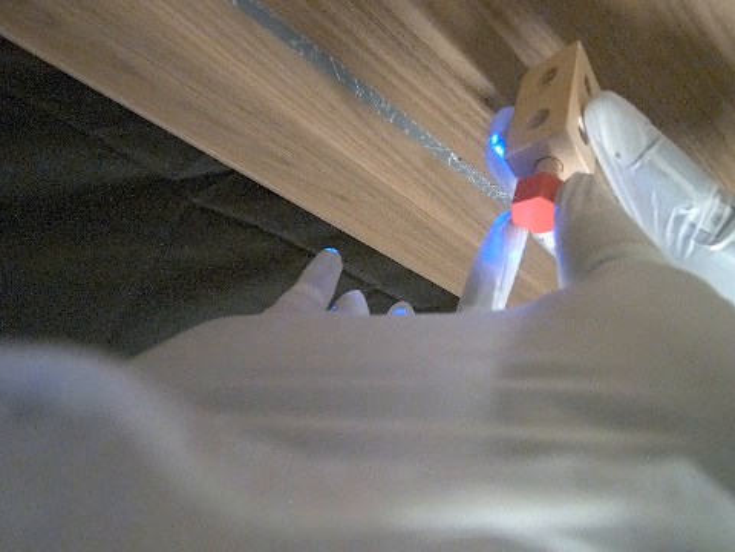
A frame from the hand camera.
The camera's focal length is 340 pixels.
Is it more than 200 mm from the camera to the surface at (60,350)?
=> yes
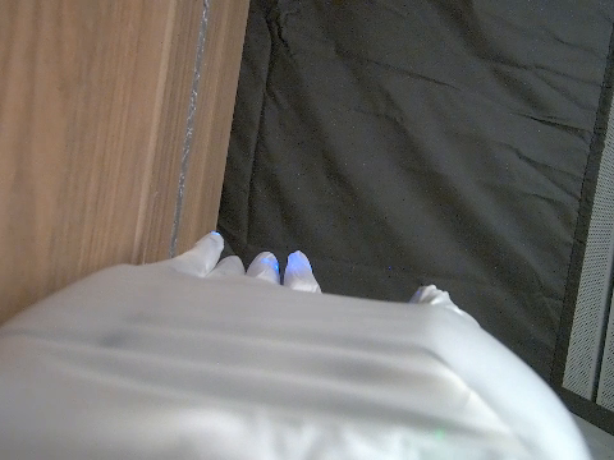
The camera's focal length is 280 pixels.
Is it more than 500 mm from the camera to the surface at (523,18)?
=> yes
